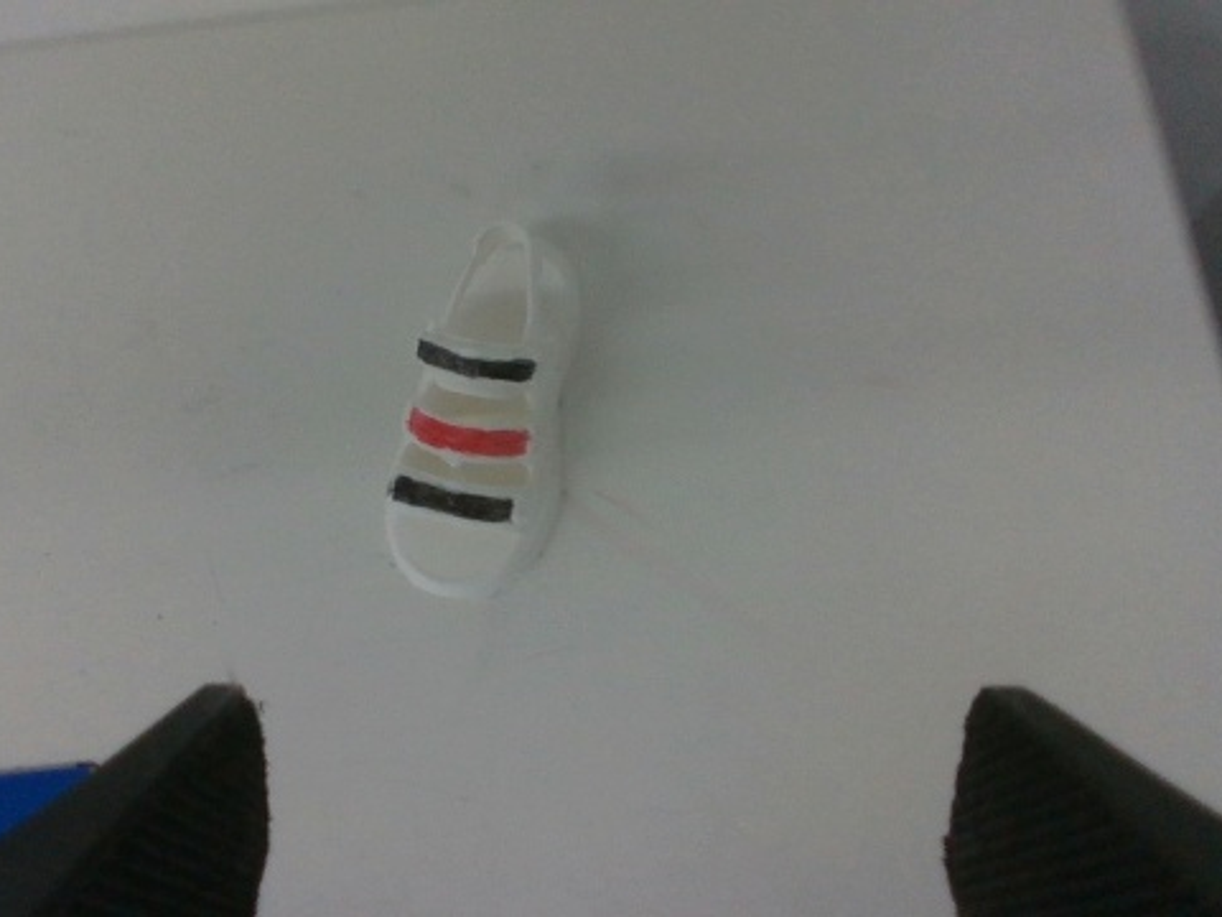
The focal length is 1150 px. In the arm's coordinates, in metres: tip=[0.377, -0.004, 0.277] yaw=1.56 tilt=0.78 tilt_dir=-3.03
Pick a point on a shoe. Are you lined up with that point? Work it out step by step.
Shoe: at (474, 447)
Where the gripper would land if lowered vertically: (674, 912)
Offset right in the picture: about -0.054 m
Offset up in the picture: about 0.133 m
Picture right, in the arm's axes = (cos(yaw), sin(yaw)) = (cos(1.56), sin(1.56)) = (0.011, 1.000)
Picture up, in the arm's axes = (-sin(yaw), cos(yaw)) = (-1.000, 0.011)
Move = offset right * picture right + offset up * picture up = -0.054 * (0.011, 1.000) + 0.133 * (-1.000, 0.011) = (-0.134, -0.053) m
Target = tip + move = (0.377, -0.004) + (-0.134, -0.053) = (0.243, -0.057) m
Length of the move = sqrt((-0.134)^2 + (-0.053)^2) = 0.144 m
Lined up (within 0.02 m)? 0.144 >= 0.02, so no
